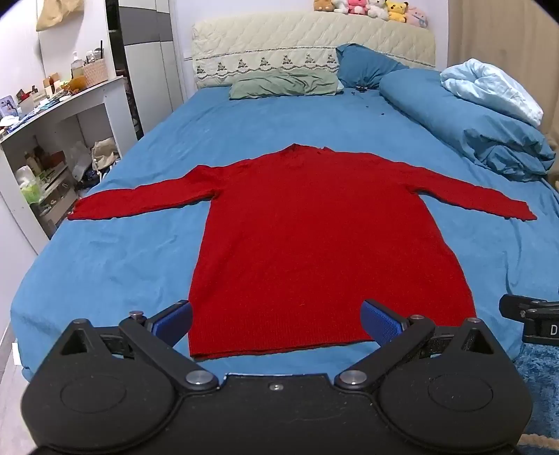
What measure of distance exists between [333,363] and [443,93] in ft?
3.37

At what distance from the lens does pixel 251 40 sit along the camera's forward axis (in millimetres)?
1376

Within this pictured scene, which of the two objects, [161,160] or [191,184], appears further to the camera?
[161,160]

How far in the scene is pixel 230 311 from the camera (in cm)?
33.4

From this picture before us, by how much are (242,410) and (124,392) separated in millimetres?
28

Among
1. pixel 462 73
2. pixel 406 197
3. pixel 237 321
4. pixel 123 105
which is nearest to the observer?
pixel 237 321

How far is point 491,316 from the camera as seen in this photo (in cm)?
28.1

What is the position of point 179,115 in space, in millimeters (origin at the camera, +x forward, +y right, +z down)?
(1068, -459, -600)

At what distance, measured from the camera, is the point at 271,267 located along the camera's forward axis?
0.38 metres

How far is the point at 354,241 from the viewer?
0.41 metres

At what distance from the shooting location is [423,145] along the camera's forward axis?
28.38 inches

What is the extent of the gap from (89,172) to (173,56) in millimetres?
1176

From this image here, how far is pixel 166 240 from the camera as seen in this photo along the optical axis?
454 millimetres

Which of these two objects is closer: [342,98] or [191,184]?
[191,184]

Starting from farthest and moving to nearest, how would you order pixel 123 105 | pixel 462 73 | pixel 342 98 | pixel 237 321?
pixel 342 98 > pixel 123 105 > pixel 462 73 > pixel 237 321

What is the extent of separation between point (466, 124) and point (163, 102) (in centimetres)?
170.3

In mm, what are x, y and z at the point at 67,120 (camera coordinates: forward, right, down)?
(912, -1082, -634)

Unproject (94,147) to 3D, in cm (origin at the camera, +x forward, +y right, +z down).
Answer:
(94.2, -85.0, -44.3)

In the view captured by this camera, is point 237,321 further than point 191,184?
No

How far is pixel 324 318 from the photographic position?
0.31 meters

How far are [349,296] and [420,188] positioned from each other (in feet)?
1.18

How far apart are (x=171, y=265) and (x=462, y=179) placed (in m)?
0.74

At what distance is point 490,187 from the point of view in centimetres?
53.3
